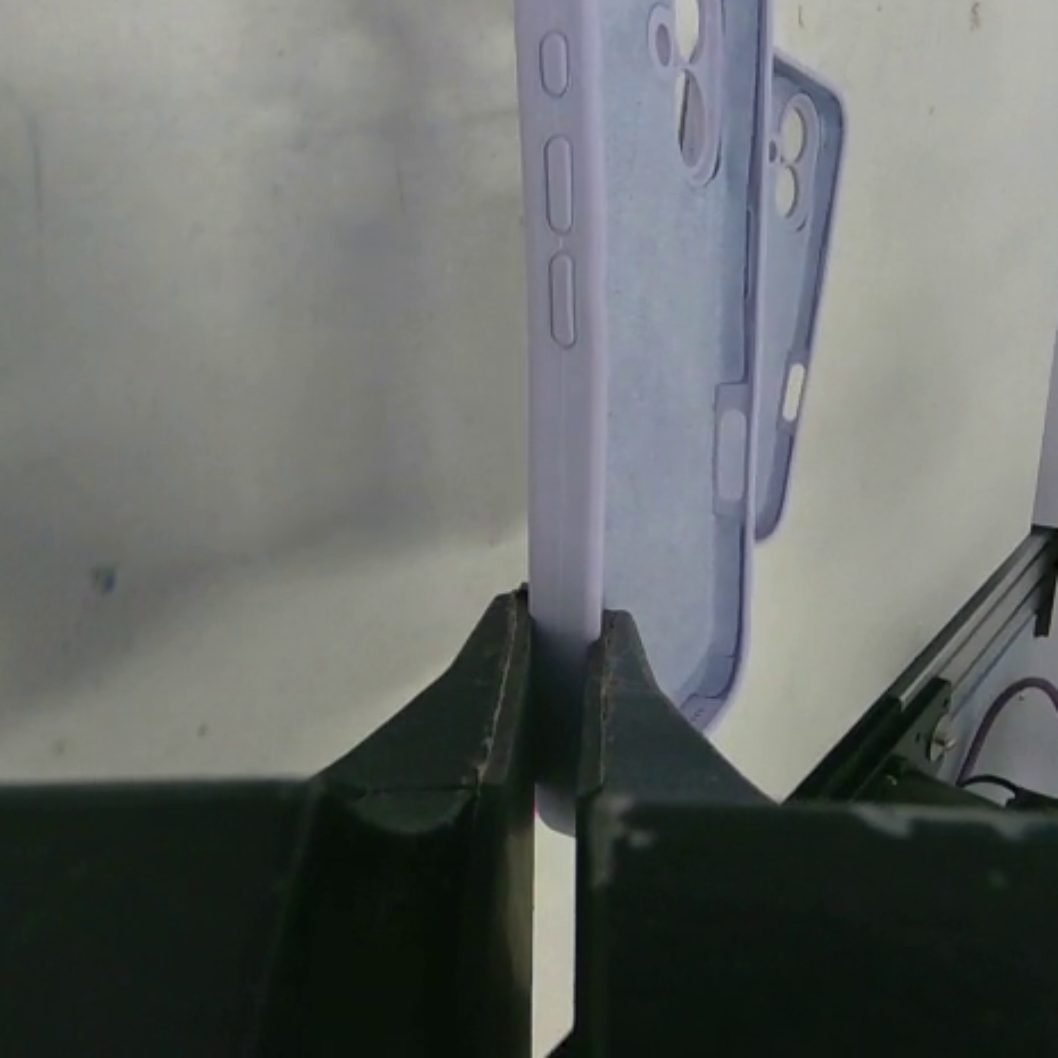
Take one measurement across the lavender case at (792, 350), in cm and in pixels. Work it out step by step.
Real size ≈ 14.3 cm
Edge pixels: (781, 512), (811, 74)
Size in the image = sqrt((811 - 781)^2 + (512 - 74)^2) = 439 px
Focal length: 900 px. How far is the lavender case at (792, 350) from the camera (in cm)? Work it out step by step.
Distance = focal length * real size / size in the image = 900 * 14.3 / 439 = 29.3 cm
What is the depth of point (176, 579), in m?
0.166
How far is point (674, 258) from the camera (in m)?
0.157
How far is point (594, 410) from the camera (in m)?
0.119
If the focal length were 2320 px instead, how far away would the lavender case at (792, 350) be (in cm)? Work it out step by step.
Distance = focal length * real size / size in the image = 2320 * 14.3 / 439 = 75.6 cm
